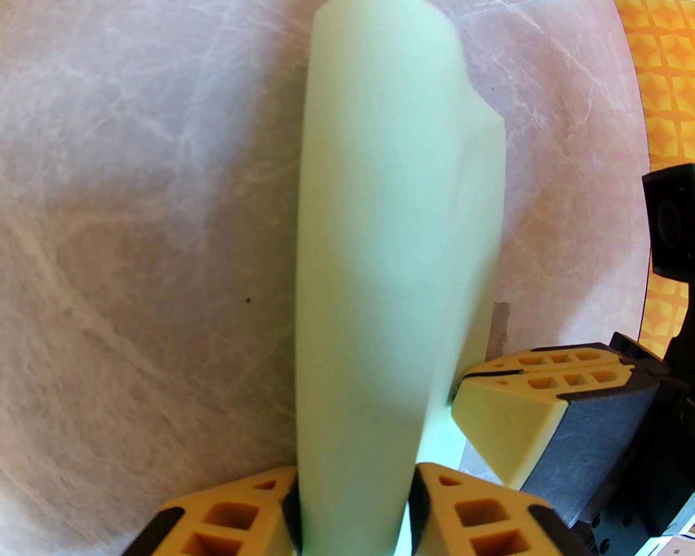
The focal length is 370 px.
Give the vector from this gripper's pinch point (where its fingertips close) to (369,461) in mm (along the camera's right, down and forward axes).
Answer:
(10, -12, -24)

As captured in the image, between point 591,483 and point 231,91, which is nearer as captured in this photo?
point 231,91

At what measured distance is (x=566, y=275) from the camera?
0.16 meters

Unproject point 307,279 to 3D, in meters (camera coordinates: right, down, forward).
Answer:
(-0.006, -0.002, 0.063)

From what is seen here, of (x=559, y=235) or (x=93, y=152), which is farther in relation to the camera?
(x=559, y=235)

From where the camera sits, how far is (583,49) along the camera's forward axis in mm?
159

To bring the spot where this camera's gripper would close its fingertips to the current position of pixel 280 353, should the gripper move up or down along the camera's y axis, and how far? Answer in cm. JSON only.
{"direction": "up", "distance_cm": 3.2}

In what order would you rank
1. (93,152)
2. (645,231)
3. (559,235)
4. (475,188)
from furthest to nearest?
(645,231) → (559,235) → (475,188) → (93,152)

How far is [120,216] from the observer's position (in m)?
0.06

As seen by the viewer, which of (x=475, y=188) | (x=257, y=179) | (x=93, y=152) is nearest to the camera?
(x=93, y=152)

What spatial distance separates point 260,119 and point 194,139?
1.5cm

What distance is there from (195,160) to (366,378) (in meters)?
0.05

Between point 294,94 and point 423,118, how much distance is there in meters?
0.03

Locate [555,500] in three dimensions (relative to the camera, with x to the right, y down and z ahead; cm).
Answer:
(7.1, 7.0, 9.0)

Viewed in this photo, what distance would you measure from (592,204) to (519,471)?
0.550 feet

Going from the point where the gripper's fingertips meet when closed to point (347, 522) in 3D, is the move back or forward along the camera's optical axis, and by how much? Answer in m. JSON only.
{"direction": "back", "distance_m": 0.020}

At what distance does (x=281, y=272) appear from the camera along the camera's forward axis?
0.08 meters

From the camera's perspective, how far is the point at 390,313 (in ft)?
0.20

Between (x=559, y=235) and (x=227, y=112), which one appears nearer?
(x=227, y=112)

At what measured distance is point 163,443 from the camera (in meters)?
0.07

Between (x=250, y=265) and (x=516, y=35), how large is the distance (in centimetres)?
14.5

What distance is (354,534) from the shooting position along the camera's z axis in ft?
0.24

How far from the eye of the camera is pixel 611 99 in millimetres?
199

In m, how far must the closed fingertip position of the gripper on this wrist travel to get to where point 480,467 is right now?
0.10

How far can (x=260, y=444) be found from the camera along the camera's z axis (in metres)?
0.08

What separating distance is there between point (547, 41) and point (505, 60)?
0.06 m

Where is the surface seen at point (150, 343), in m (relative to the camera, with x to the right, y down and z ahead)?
(-0.038, 0.010, 0.063)
